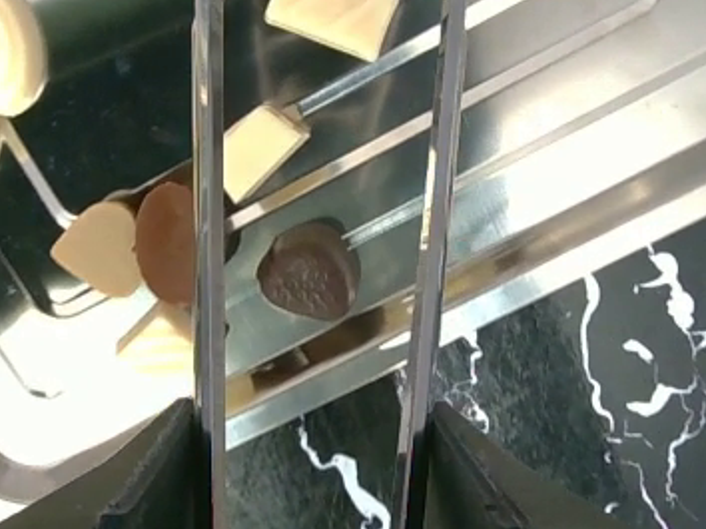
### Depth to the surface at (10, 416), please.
In camera coordinates, the surface at (10, 416) has a depth of 26.4 cm.

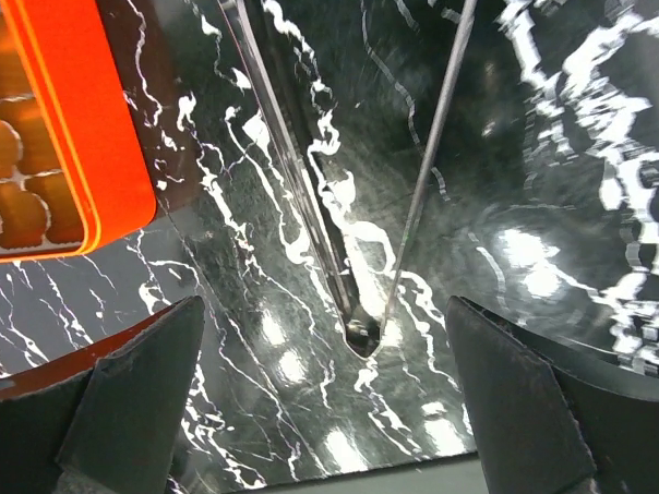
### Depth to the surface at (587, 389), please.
In camera coordinates, the surface at (587, 389) has a depth of 7.0 cm.

